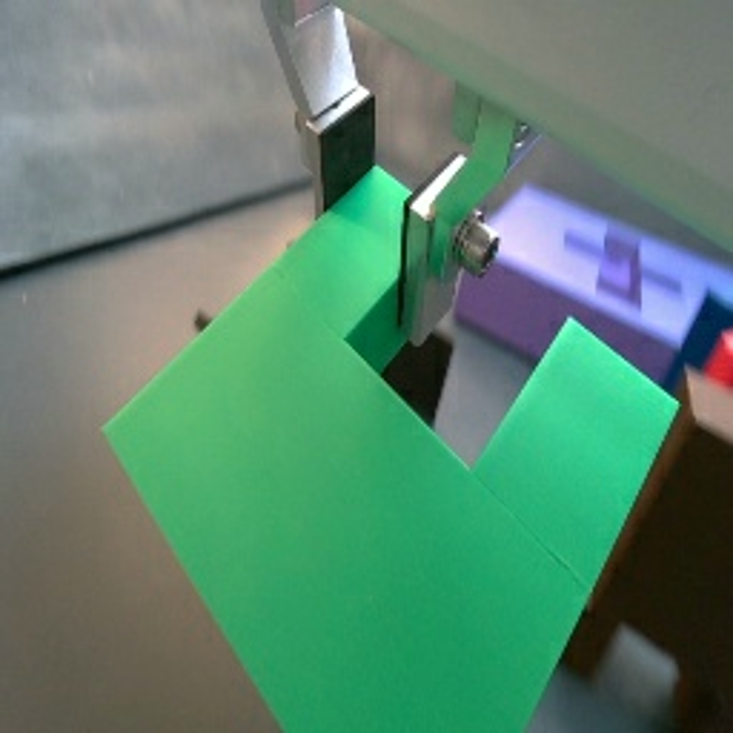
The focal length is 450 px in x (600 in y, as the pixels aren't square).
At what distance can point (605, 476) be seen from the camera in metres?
0.101

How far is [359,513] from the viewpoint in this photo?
99 mm

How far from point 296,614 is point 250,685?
0.090m

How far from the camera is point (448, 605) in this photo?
3.54 inches

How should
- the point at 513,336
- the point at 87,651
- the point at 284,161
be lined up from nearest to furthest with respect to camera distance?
the point at 87,651 < the point at 513,336 < the point at 284,161

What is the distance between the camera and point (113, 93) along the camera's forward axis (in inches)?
14.85

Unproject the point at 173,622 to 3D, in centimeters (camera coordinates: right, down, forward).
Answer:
(-7.1, 7.4, 17.0)

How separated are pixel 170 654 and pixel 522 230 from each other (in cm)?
37.7

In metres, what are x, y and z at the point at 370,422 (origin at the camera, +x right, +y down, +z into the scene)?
(0.003, 0.010, 0.108)

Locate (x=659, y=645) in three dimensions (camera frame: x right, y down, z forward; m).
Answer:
(0.113, 0.079, 0.166)

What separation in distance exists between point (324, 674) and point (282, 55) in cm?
11.4

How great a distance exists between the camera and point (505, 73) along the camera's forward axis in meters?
0.070

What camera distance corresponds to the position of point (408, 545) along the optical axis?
0.313 ft

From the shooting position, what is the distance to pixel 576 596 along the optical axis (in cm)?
9.0

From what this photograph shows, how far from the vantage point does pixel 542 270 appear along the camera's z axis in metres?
0.351

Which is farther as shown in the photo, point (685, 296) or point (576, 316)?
point (685, 296)

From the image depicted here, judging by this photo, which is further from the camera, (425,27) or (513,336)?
(513,336)

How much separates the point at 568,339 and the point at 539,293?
24.7 centimetres

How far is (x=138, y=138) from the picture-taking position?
0.386 metres

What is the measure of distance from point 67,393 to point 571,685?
0.268 meters

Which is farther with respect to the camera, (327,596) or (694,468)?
(694,468)

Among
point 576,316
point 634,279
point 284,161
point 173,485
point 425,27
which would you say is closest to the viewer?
point 425,27

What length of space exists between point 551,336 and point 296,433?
11.70 inches
